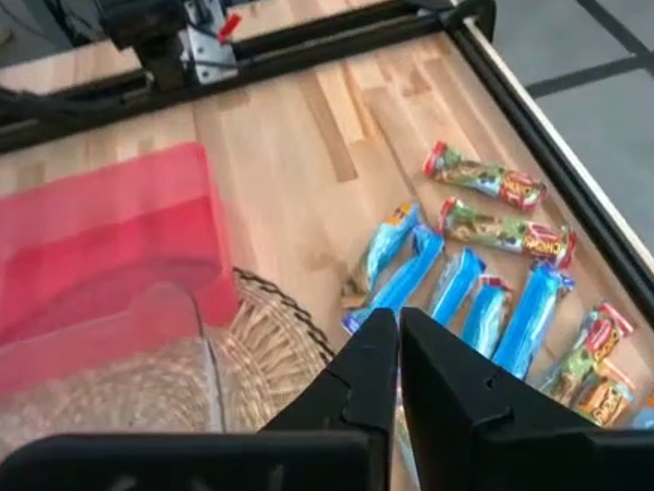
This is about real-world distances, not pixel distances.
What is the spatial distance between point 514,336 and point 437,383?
0.344m

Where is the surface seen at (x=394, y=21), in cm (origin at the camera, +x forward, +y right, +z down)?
(65.1, 9.1, -30.1)

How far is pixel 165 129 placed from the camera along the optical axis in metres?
0.615

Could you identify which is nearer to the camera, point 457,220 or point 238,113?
point 457,220

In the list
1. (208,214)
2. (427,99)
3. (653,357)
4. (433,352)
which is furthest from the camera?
(427,99)

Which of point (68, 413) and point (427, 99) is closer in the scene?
point (68, 413)

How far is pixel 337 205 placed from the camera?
1.674 ft

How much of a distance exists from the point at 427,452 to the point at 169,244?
0.467 meters

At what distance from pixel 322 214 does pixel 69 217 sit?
0.871 ft

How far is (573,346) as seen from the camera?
0.369 metres

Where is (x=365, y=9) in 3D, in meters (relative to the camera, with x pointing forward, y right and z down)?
(0.665, 0.054, -0.322)

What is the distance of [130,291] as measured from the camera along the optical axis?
48.7 cm

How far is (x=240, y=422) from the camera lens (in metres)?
0.400

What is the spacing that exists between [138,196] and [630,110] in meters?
1.692

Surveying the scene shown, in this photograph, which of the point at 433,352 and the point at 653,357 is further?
the point at 653,357

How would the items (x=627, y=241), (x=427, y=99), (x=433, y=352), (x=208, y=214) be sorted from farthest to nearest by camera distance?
(x=427, y=99)
(x=208, y=214)
(x=627, y=241)
(x=433, y=352)

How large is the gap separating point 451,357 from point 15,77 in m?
0.827

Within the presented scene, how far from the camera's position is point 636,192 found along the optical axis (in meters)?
1.419

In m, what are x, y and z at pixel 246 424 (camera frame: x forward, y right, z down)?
(0.399, -0.065, 0.145)

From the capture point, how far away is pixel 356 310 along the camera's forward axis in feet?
1.369

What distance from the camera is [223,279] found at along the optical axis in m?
0.414

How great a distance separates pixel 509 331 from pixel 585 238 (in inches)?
5.15

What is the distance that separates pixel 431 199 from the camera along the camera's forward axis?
1.630 feet
